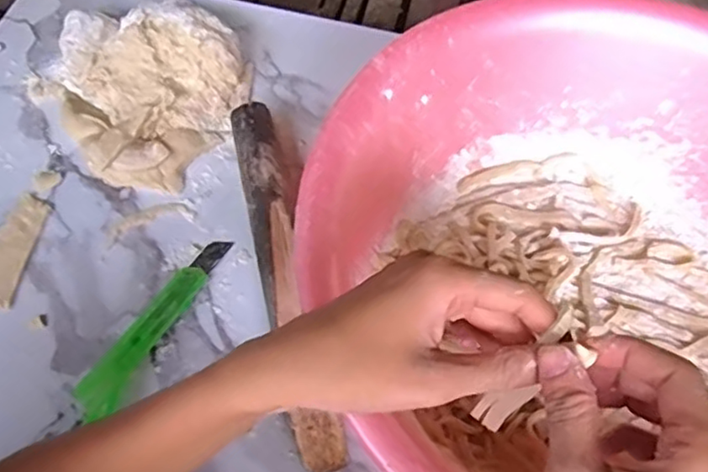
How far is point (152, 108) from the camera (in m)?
0.52
